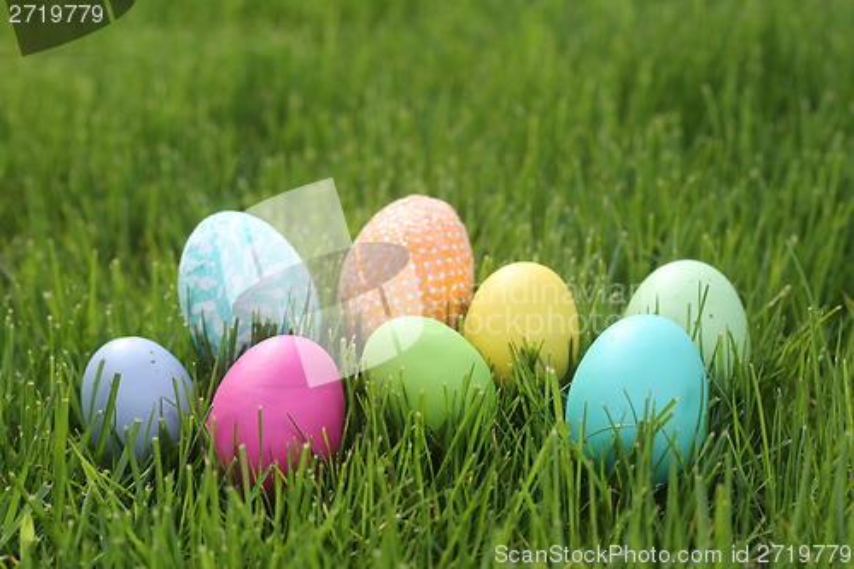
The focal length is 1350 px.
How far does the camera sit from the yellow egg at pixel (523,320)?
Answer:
476 mm
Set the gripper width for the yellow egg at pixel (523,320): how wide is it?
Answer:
43 mm
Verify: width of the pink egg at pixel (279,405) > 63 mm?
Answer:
No
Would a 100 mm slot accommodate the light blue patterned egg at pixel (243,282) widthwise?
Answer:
Yes
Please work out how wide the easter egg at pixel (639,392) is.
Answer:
44 mm
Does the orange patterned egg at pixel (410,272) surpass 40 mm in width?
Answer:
Yes
